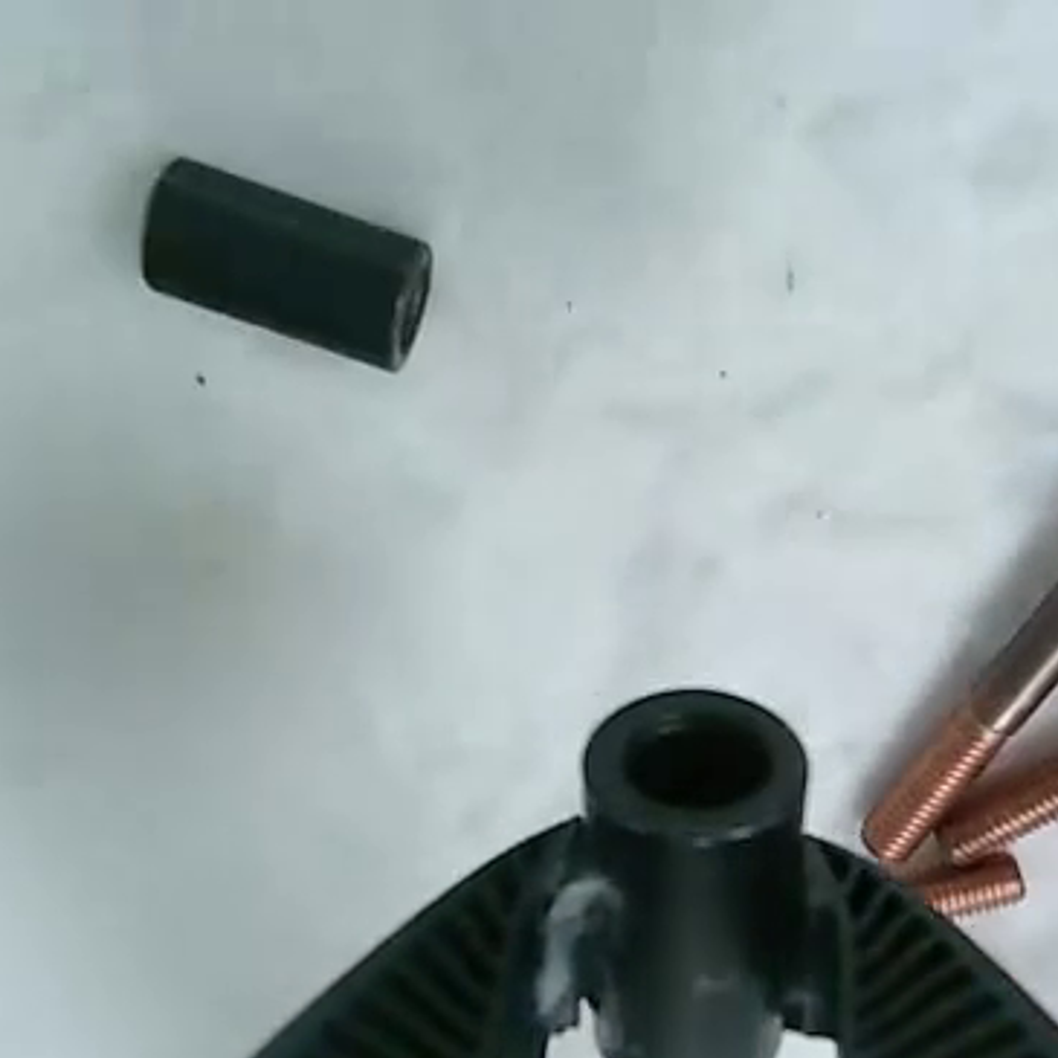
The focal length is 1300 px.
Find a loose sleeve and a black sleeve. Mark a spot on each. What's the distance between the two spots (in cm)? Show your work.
Loose sleeve: at (288, 262), depth ≈ 17.2 cm
Black sleeve: at (694, 972), depth ≈ 11.8 cm
Gap across the image ≈ 9.8 cm
Depth gap = 17.2 − 11.8 = 5.4 cm
Total distance = √(gap across the image² + depth gap²) = √(9.8² + 5.4²) = 11.2 cm
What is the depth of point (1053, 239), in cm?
18.0
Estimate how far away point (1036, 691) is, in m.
0.198
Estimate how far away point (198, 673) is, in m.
0.210
